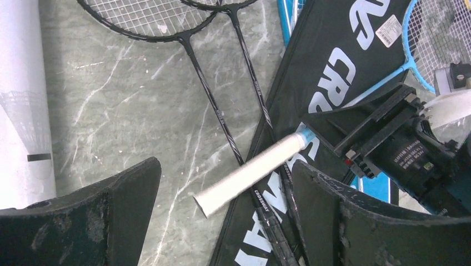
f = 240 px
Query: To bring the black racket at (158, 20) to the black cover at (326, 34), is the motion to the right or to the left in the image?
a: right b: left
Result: a: right
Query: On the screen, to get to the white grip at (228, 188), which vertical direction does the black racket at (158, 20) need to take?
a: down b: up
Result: a: down
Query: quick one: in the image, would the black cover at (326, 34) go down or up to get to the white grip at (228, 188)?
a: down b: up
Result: a: down
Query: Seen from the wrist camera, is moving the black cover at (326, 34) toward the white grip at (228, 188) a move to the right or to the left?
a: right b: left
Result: b: left
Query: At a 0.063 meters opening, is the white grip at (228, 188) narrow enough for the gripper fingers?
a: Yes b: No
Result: a: Yes
